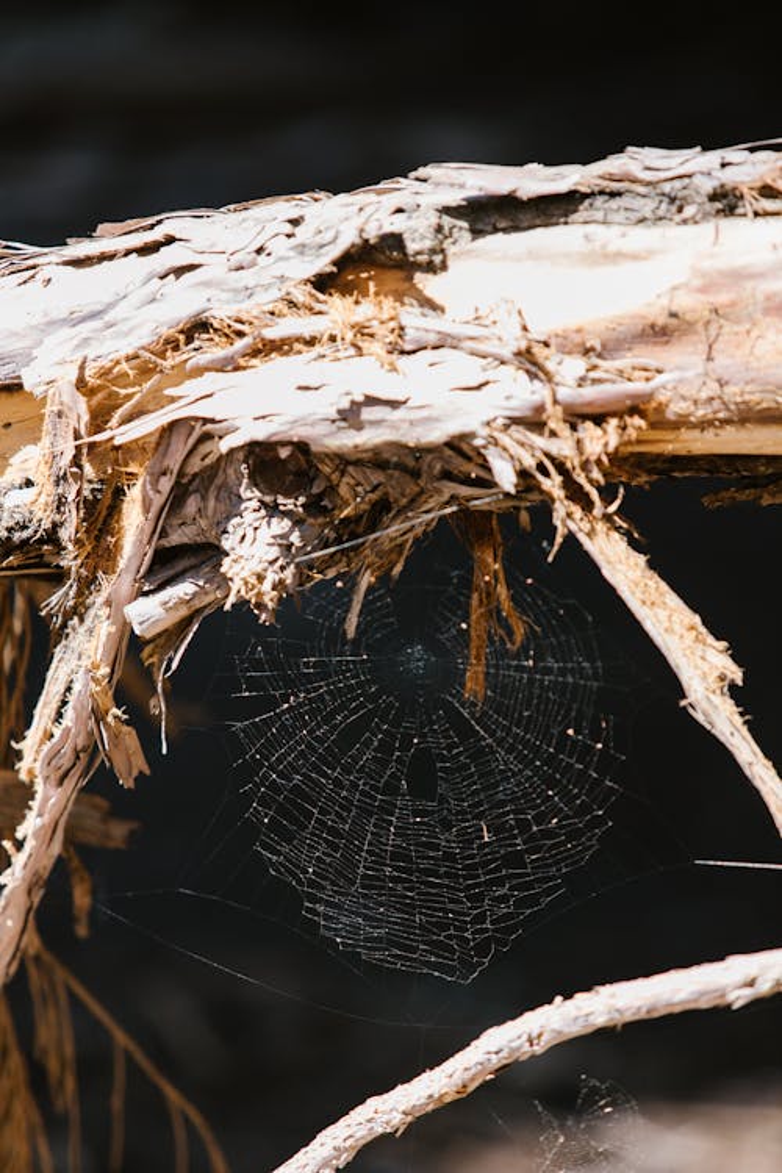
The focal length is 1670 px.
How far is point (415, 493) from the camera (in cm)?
57.0
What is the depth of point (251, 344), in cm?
56.3
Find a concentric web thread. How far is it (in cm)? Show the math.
Position in the image: (421, 768)
Opposite edges: (302, 599), (530, 912)
Span in pixels = √((530 - 302)² + (912 - 599)²) = 387 px
Physical span ≈ 17.0 cm
Depth = focal length × physical span / span in pixels = 1670 × 17.0 / 387 = 73.4 cm
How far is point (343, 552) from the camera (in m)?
0.581
